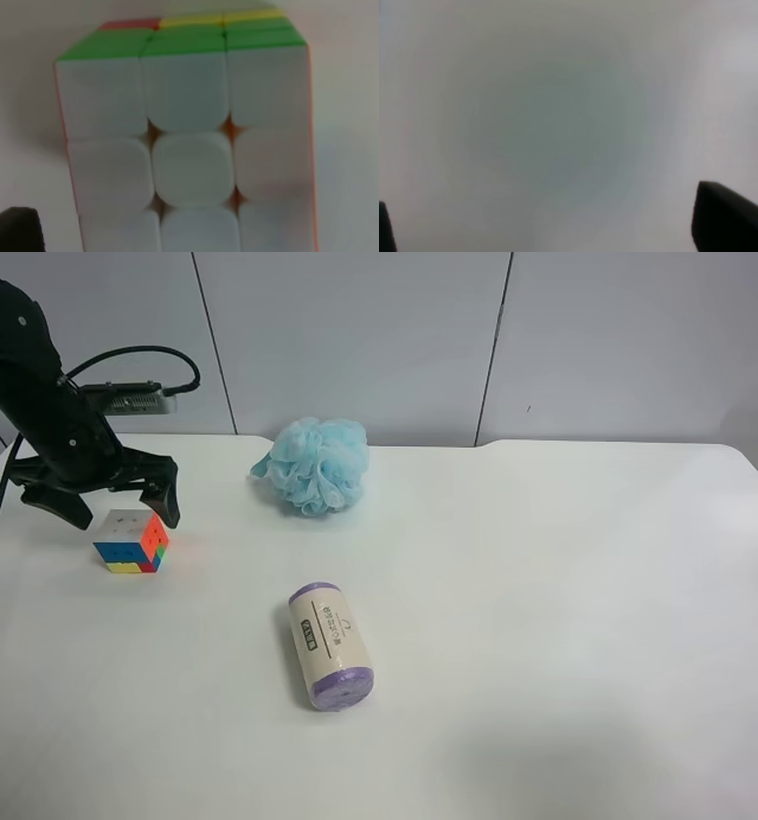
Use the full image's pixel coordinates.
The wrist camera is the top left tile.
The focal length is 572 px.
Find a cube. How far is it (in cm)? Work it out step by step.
Position in the image: (189, 166)
Edges: (68, 155), (312, 136)
Size in the image = √((312 − 68)² + (155 − 136)²) = 245 px
Physical size ≈ 5.5 cm
Distance from the camera = focal length × physical size ÷ size in the image = 572 × 5.5 ÷ 245 = 12.8 cm
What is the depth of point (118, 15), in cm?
17.4
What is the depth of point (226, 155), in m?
0.13
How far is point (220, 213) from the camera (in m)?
0.13
